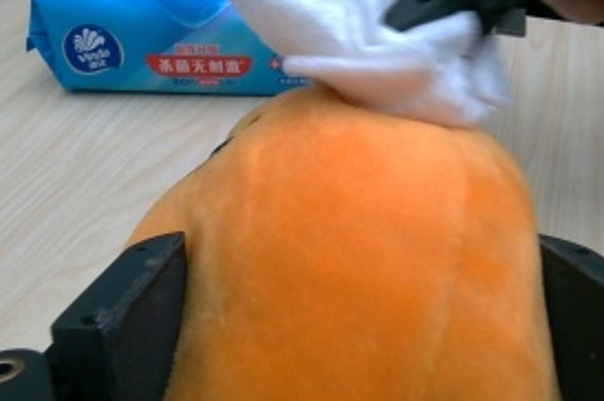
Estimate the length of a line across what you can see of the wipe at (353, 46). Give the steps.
True size ≈ 4.9 cm
Endpoints: (272, 46), (497, 46)
Size in pixels = 497 - 272 = 225 px
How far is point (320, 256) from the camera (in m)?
0.077
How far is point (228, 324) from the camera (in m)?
0.080
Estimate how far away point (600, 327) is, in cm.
7.5
